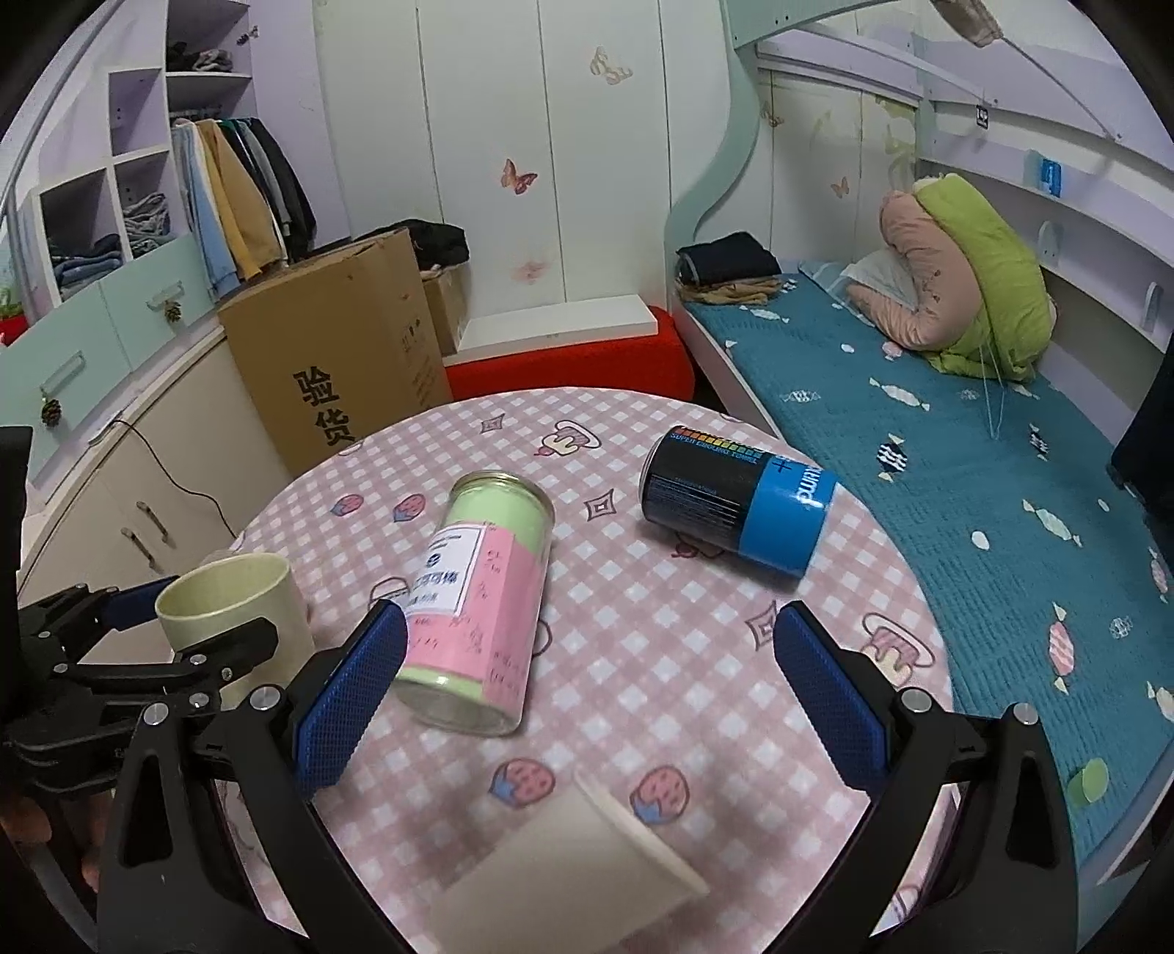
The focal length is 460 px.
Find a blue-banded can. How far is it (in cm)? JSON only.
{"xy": [760, 505], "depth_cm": 23.2}
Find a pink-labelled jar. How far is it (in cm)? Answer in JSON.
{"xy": [475, 601], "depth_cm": 19.6}
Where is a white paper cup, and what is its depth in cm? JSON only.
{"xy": [234, 591], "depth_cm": 17.7}
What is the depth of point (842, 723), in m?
0.070
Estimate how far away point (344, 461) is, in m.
0.409
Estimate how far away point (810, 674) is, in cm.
8.7
